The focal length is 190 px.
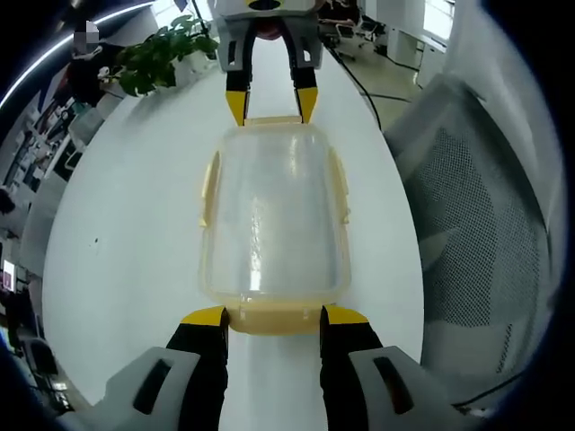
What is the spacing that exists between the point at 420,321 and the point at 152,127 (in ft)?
2.336

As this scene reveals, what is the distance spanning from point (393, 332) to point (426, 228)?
158 millimetres

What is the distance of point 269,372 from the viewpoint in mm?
166

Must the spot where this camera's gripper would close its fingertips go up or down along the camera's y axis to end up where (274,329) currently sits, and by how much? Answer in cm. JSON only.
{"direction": "down", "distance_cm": 2.3}

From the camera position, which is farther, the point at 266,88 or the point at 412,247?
the point at 266,88

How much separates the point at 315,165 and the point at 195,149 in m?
0.240

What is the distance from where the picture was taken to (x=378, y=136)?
28.9cm

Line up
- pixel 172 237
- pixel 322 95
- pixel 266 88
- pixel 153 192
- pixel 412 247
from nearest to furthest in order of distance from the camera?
1. pixel 412 247
2. pixel 172 237
3. pixel 153 192
4. pixel 322 95
5. pixel 266 88

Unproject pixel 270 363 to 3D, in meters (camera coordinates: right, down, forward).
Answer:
(-0.014, 0.166, 0.171)

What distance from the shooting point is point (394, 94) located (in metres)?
1.423

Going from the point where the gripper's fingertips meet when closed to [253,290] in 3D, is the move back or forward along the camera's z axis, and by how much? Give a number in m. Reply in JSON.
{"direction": "forward", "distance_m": 0.053}

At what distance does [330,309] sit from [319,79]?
51.1 cm

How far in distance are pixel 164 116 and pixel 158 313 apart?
1.687 ft

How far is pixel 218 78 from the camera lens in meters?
0.473

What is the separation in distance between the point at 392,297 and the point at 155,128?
24.72 inches

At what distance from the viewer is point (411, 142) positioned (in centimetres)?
24.8

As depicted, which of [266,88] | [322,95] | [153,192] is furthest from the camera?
[266,88]

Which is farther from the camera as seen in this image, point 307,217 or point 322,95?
point 322,95

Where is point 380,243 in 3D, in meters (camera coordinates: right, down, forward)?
(0.122, 0.033, 0.214)

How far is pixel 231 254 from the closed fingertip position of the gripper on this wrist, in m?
0.089

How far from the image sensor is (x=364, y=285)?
0.645 feet

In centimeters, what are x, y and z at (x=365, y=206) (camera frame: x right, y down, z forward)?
(11.0, -1.5, 23.7)

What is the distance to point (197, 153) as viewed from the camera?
0.318 metres

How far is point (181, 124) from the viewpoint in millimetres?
379

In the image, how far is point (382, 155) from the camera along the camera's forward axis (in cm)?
26.9

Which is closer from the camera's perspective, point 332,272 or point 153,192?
point 332,272

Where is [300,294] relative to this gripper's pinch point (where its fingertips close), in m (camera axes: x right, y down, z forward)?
(0.020, 0.024, 0.048)
